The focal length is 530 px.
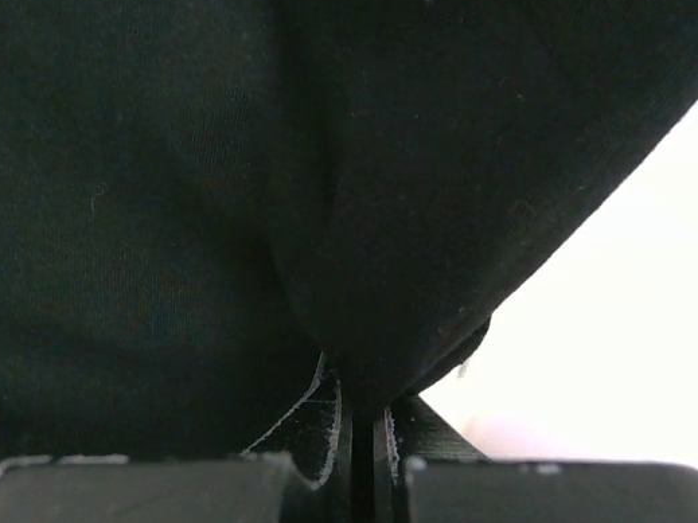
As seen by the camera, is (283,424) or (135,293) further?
(135,293)

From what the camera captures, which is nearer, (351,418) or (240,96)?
(351,418)

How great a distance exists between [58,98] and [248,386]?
0.083 metres

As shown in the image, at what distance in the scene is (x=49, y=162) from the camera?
119 mm

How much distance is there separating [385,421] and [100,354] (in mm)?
80

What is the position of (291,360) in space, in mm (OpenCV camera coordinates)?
(-16, 28, 147)

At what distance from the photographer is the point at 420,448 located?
0.076 m

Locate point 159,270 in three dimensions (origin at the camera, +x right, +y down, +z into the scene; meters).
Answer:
(-0.046, 0.002, 0.130)

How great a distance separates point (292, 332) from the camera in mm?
146

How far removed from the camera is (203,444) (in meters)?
0.145

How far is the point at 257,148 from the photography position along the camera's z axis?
0.127 meters

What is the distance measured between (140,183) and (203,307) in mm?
34

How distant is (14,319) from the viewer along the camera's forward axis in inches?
4.90

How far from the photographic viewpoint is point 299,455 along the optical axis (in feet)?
0.244

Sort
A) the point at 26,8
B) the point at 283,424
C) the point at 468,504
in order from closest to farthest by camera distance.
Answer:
the point at 468,504 < the point at 283,424 < the point at 26,8

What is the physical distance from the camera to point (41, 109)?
4.61 inches

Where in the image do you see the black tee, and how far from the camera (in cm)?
(147, 162), 12.5 cm

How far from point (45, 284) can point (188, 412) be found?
0.158ft
